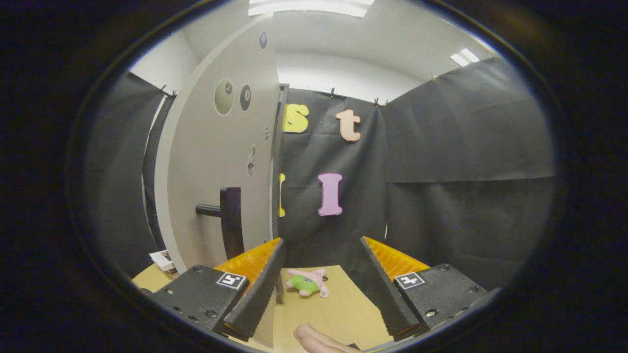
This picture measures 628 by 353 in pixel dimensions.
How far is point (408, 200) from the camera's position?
0.97 meters

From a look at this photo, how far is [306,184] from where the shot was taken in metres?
1.06

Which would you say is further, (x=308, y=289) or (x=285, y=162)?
(x=285, y=162)

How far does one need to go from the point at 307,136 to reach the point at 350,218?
0.73m

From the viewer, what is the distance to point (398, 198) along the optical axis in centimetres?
105.3

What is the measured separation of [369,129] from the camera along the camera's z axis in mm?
1169

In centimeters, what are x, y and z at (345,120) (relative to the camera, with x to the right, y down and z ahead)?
(20.6, -54.6, 113.7)

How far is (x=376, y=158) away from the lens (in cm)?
117.0

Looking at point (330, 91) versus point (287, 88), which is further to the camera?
point (330, 91)

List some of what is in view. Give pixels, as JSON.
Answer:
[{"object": "tan tabletop", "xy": [343, 304]}, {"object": "dark upright handle", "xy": [231, 220]}, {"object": "shoe cabinet", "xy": [216, 166]}]

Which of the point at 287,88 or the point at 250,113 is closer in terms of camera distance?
the point at 250,113

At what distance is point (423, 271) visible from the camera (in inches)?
2.71

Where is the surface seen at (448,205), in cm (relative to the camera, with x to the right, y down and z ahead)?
(72.2, 14.6, 67.4)

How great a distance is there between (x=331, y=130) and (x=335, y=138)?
0.07 metres

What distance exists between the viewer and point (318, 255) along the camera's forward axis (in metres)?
1.07

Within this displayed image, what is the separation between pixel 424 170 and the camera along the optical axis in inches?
33.21

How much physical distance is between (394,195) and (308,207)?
2.081ft

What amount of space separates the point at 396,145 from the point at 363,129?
296 mm
